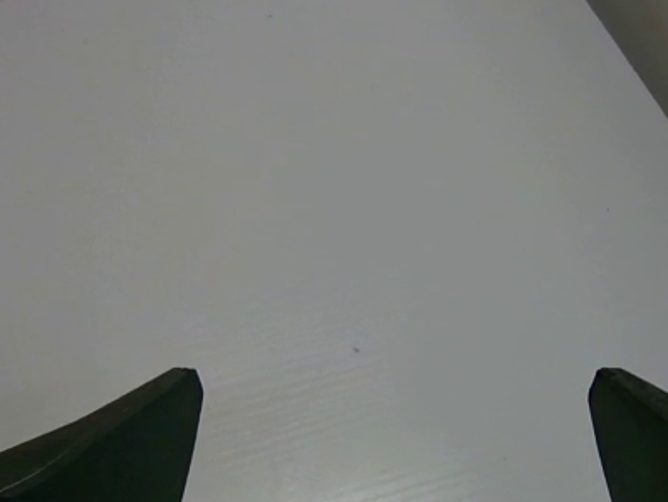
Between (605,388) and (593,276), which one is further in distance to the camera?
(593,276)

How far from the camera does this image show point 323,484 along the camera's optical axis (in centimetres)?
26.9

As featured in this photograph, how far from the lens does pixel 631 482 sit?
117 mm

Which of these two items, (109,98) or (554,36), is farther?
(554,36)

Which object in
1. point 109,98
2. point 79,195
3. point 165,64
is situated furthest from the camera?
point 165,64

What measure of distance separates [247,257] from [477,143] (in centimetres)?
17.3

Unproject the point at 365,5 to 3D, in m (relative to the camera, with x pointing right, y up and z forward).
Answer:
(0.022, 0.166, 0.460)

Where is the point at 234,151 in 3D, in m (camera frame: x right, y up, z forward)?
(-0.051, 0.051, 0.357)

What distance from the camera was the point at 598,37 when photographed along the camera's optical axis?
525mm

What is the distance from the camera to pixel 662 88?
561 mm

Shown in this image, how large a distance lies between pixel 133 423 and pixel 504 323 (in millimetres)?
255

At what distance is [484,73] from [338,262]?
0.204 meters

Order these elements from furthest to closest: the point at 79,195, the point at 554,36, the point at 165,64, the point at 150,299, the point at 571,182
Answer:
the point at 554,36 > the point at 571,182 > the point at 165,64 > the point at 79,195 > the point at 150,299

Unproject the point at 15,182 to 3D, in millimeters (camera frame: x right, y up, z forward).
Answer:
(-142, 30, 315)

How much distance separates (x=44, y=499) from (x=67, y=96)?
0.983 ft

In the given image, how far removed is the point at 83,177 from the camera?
0.325 m

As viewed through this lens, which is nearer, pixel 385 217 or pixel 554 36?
pixel 385 217

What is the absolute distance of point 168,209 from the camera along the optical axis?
1.072 ft

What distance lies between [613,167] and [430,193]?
14.9 centimetres

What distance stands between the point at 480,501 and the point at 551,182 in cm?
21.4

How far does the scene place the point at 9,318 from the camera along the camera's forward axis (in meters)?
0.278

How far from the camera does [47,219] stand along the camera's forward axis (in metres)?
0.308

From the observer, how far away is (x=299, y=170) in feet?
1.185
